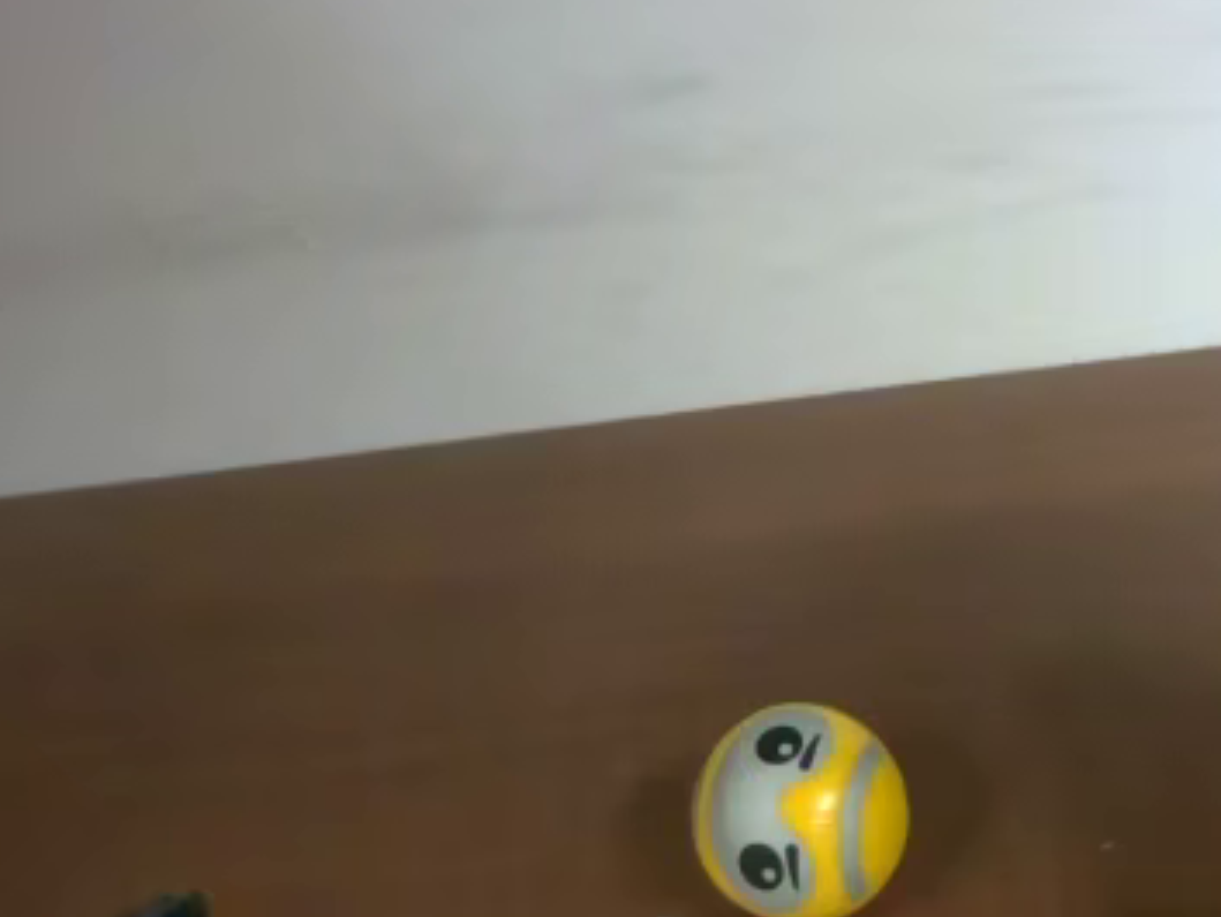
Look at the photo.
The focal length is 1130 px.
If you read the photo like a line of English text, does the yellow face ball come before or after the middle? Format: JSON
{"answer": "after"}

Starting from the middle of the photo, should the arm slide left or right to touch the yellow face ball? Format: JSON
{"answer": "right"}

